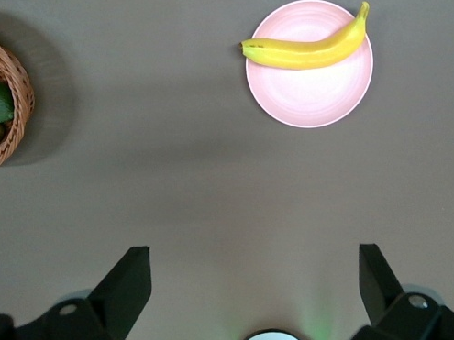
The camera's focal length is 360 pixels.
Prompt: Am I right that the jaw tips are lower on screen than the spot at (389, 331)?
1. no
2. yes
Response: 1.

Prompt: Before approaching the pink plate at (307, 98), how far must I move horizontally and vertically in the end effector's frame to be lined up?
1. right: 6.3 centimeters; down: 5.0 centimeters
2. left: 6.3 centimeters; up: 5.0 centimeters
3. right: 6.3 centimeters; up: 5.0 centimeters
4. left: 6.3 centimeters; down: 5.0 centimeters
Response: 3.

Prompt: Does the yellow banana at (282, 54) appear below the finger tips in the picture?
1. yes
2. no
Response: 2.

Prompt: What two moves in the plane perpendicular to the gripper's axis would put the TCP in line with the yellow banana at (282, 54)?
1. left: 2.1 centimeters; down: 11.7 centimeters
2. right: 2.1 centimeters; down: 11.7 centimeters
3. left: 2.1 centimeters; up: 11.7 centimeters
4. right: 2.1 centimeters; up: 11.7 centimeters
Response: 4.

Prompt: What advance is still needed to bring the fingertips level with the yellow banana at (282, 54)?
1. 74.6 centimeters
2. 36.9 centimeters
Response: 2.

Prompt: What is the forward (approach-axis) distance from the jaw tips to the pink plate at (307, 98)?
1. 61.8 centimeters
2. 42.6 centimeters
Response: 2.

